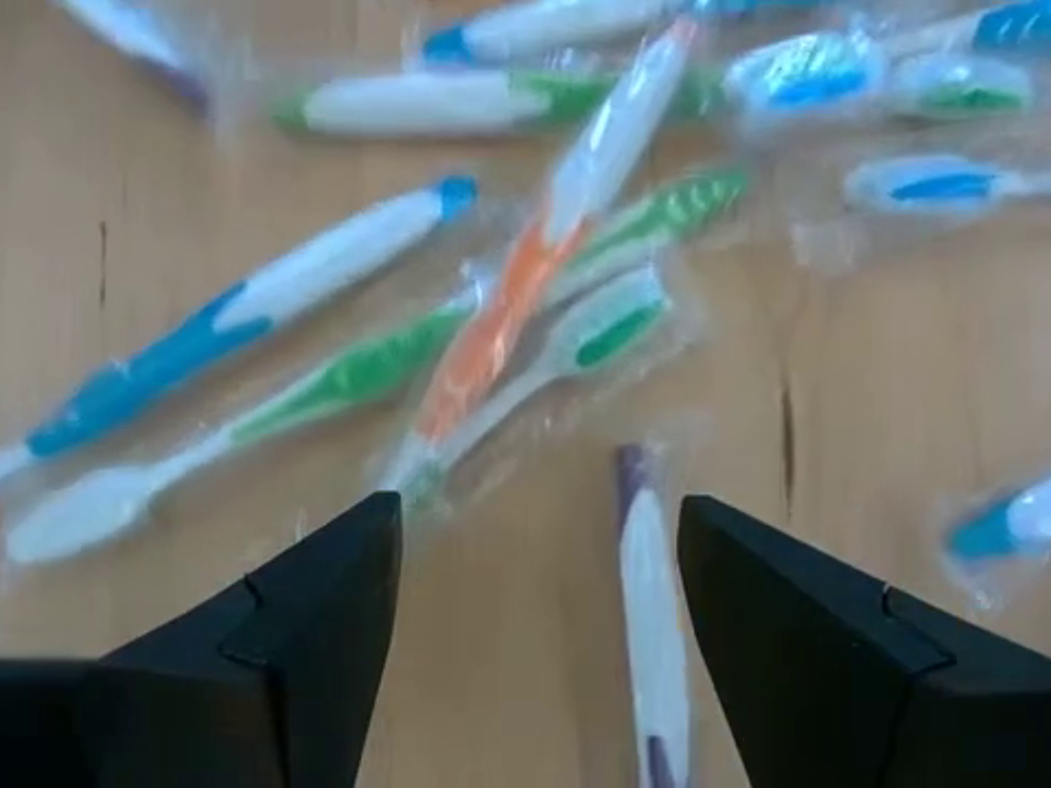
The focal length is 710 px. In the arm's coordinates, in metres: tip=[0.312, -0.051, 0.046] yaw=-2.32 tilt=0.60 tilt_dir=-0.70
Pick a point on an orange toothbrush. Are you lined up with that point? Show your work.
Orange toothbrush: at (520, 307)
Going straight down, the gripper lands at: (526, 543)
Gap right in the image ≈ -0.002 m
Gap up in the image ≈ 0.050 m
Image right, in the arm's axes = (cos(yaw), sin(yaw)) = (cos(-2.32), sin(-2.32)) = (-0.681, -0.732)
Image up, in the arm's axes = (-sin(yaw), cos(yaw)) = (0.732, -0.681)
Move = gap right * image right + gap up * image up = -0.002 * (-0.681, -0.732) + 0.050 * (0.732, -0.681) = (0.038, -0.033) m
Target = tip + move = (0.312, -0.051) + (0.038, -0.033) = (0.350, -0.084) m
Length of the move = sqrt(0.038^2 + (-0.033)^2) = 0.050 m
Lined up (within 0.02 m)? 0.050 >= 0.02, so no
